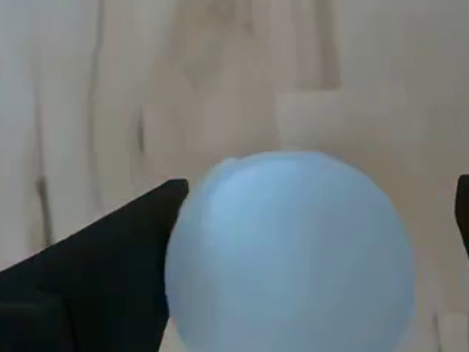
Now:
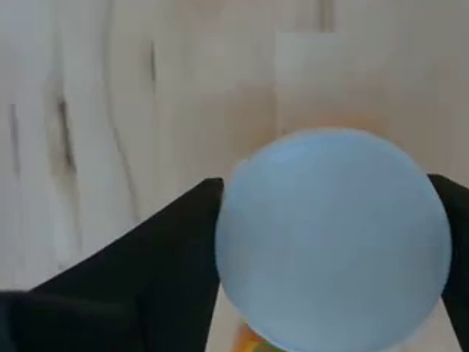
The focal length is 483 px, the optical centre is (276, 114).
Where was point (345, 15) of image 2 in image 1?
[349, 72]
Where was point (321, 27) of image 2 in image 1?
[324, 86]
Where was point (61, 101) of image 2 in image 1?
[40, 179]
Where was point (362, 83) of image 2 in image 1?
[374, 146]
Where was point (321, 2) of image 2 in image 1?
[322, 59]
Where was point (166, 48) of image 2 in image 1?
[156, 116]
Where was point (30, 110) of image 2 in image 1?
[7, 191]
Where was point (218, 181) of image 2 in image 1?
on the gripper
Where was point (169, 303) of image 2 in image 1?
on the gripper
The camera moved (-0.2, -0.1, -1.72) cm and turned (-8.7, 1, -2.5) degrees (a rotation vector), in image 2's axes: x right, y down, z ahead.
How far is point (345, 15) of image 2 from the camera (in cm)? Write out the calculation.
Same point in image 1: (349, 72)
Lens distortion: small
Without the rotation = (349, 72) rotated by (8.7, -1, 2.5) degrees = (346, 0)
Disparity in y = 0 - 15 = -15 px
Pixels from centre = 0 - 114 = -114 px
Depth = (focal length · move down - pixels from centre · move ahead) / disparity = (483 · (-0.1) - (-114) · (-1.72)) / (-15) = (-48.3 - 196.08) / (-15) = -244.38 / (-15) = 16.3 cm
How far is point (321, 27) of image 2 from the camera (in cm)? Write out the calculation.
Same point in image 1: (324, 86)
Lens distortion: small
Without the rotation = (324, 86) rotated by (8.7, -1, 2.5) degrees = (319, 13)
Disparity in y = 13 - 27 = -14 px
Pixels from centre = 13 - 114 = -101 px
Depth = (focal length · move down - pixels from centre · move ahead) / disparity = (483 · (-0.1) - (-101) · (-1.72)) / (-14) = (-48.3 - 173.72) / (-14) = -222.02 / (-14) = 15.9 cm
